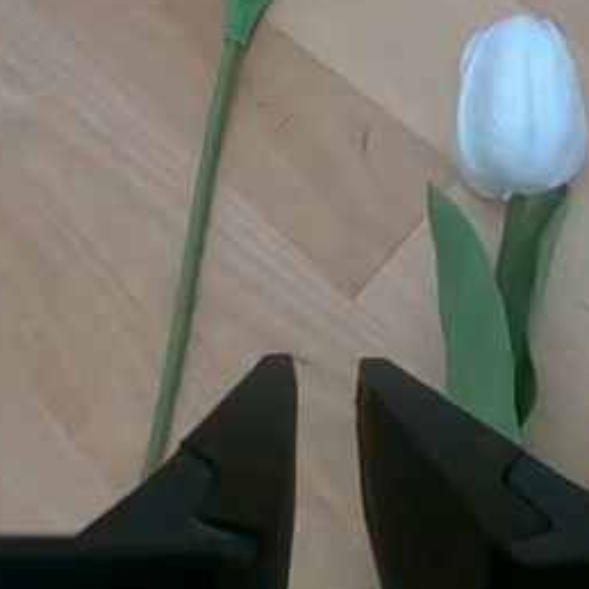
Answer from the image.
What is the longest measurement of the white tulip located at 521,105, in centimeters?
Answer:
~4.4 centimeters.
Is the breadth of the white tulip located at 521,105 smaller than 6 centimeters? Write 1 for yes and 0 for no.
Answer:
1
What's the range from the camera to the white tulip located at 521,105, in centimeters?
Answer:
~17.4 centimeters.
